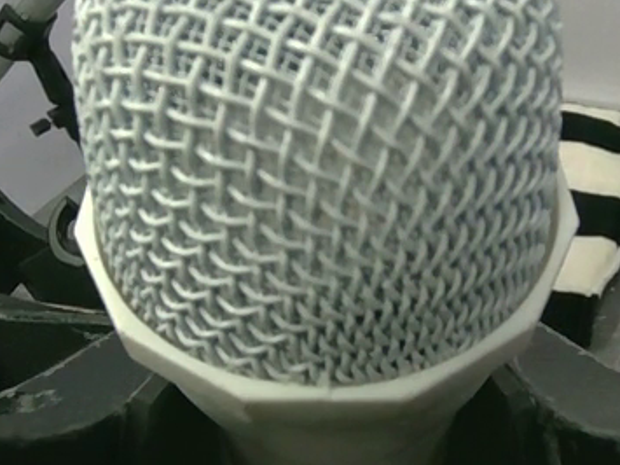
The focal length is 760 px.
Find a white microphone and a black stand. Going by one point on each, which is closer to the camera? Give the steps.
White microphone: at (323, 224), depth ≈ 6.5 cm
Black stand: at (30, 49), depth ≈ 60.6 cm
Comparison: 6.5 < 60.6
Answer: white microphone
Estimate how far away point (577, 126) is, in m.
0.64
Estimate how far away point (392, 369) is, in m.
0.07
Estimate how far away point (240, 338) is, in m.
0.07
